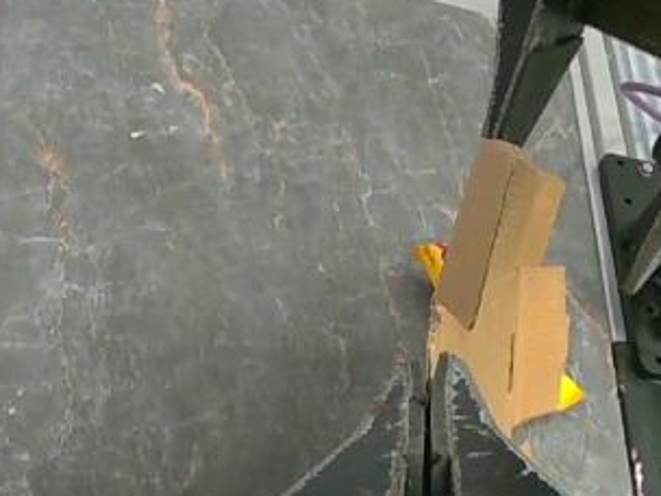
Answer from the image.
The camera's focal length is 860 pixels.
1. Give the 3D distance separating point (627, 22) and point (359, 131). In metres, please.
0.349 m.
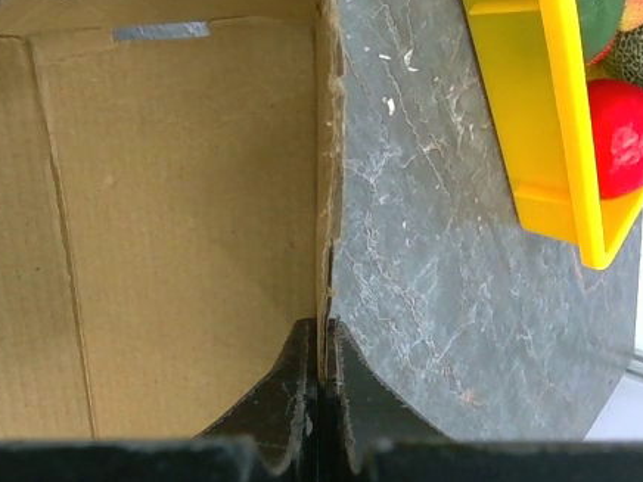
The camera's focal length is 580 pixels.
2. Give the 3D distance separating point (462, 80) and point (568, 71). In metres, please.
0.061 m.
